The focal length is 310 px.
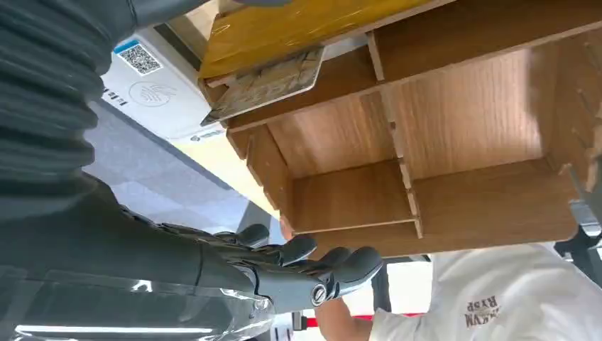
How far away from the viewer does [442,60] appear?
0.502 ft

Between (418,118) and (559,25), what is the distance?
97 millimetres

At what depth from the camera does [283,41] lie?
166mm

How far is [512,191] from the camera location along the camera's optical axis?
0.227 m

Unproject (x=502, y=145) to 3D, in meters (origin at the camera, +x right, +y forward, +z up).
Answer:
(0.150, 0.227, 0.020)

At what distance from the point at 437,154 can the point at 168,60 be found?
0.214m

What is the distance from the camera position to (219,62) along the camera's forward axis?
7.24 inches

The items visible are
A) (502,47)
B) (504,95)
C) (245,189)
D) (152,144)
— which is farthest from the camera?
(152,144)

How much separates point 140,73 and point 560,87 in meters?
0.282

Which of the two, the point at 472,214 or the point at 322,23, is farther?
the point at 472,214

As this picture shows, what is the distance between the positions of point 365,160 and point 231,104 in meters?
0.145

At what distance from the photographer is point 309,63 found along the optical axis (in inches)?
5.58

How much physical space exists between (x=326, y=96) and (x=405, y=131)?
8.7cm

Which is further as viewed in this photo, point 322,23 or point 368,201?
point 368,201

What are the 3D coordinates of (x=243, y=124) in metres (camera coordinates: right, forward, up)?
(-0.037, 0.196, 0.031)

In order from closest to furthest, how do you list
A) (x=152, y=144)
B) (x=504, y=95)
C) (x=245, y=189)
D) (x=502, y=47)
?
(x=502, y=47), (x=504, y=95), (x=245, y=189), (x=152, y=144)

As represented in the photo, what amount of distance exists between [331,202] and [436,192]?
0.283ft

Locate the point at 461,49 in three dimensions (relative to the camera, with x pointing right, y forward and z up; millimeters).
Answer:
(79, 151, 61)

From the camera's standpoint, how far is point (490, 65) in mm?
190

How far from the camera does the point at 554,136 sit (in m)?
0.210

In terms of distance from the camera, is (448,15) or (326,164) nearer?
(448,15)

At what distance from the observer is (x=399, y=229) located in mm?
248

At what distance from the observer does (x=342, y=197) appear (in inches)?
9.99
